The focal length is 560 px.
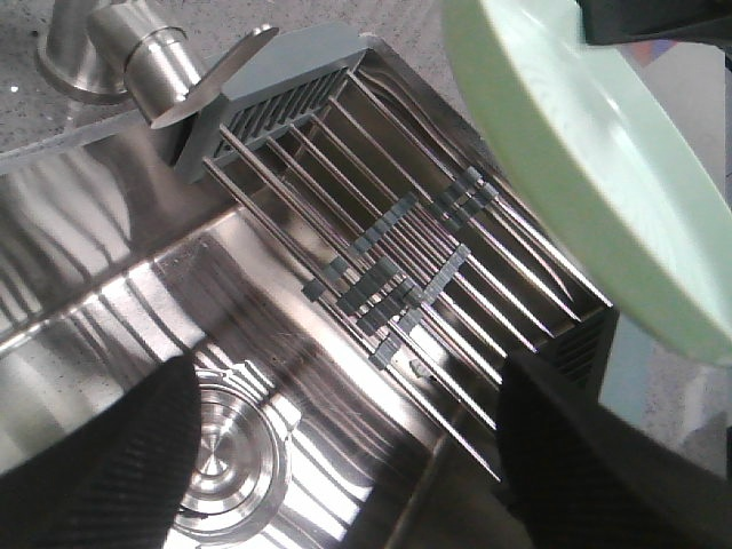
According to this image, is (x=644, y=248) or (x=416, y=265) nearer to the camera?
(x=644, y=248)

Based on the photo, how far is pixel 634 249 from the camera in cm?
17.1

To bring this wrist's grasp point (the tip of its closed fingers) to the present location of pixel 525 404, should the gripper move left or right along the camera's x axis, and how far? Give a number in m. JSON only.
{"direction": "right", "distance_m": 0.032}

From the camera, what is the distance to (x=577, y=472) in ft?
0.279

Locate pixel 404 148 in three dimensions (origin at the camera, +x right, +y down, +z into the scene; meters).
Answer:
(0.048, -0.099, 0.532)

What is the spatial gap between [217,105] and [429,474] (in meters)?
0.369

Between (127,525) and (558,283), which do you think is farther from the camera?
(558,283)

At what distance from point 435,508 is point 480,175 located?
0.293 m

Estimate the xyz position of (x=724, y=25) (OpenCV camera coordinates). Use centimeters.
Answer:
(17.6, -10.8, 26.6)

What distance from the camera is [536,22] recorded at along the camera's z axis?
0.254m

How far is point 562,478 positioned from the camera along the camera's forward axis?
0.090 metres

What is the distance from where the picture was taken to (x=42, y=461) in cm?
7.6

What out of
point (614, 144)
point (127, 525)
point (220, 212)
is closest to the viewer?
point (127, 525)

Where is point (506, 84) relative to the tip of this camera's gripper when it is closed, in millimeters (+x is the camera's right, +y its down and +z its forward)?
(47, -82, 53)

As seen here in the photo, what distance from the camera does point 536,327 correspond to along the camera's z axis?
1.769 ft

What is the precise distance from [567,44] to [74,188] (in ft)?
0.974

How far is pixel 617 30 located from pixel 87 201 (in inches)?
12.13

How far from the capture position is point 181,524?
0.404 metres

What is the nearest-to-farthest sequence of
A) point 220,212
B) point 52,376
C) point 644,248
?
1. point 644,248
2. point 52,376
3. point 220,212

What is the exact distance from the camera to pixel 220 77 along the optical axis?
0.878 ft

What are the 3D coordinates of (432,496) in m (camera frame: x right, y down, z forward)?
(0.070, 0.215, 0.495)

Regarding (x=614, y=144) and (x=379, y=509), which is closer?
(x=614, y=144)

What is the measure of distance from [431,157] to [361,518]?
0.321m

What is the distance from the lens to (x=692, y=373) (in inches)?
19.58

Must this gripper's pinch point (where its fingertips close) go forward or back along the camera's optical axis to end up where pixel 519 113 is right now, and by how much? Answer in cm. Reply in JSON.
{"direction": "forward", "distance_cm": 5.2}

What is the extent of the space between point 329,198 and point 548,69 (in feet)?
0.960

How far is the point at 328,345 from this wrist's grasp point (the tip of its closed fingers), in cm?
42.8
